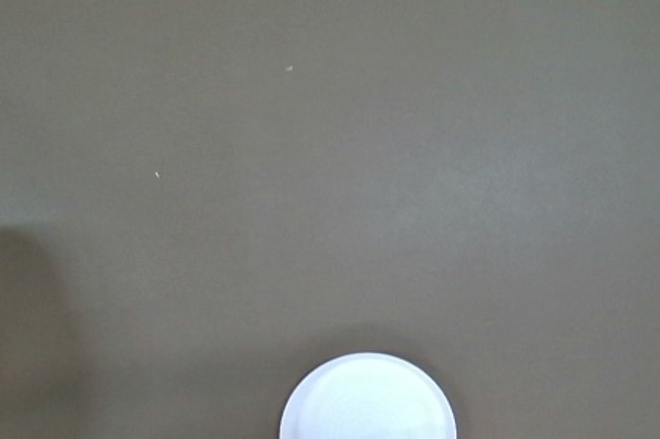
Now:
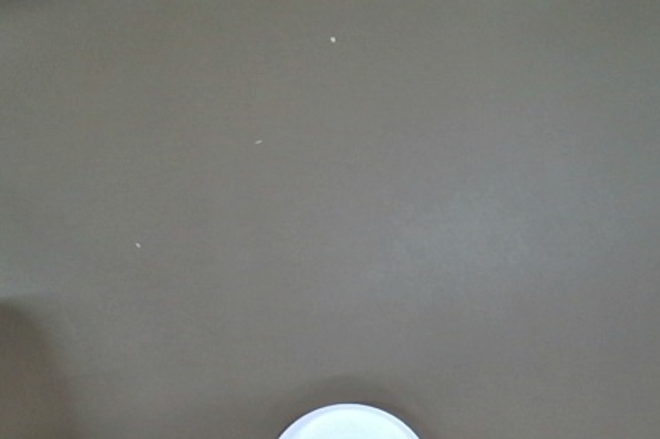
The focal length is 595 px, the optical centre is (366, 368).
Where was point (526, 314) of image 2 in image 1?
[561, 269]
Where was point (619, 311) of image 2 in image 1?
[658, 271]
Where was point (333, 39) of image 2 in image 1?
out of view
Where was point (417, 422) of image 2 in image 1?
[440, 375]
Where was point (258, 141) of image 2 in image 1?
[289, 67]
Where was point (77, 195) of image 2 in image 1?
[93, 116]
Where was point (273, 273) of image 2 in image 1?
[299, 211]
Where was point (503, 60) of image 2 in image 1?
out of view
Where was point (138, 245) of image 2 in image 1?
[157, 174]
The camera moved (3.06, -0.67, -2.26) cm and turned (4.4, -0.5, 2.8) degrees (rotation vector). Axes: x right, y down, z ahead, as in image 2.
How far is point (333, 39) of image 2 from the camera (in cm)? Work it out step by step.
In image 1: out of view, so can't triangulate
Depth: about 60.1 cm
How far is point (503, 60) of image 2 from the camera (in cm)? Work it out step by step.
In image 1: out of view, so can't triangulate
Depth: about 60.0 cm
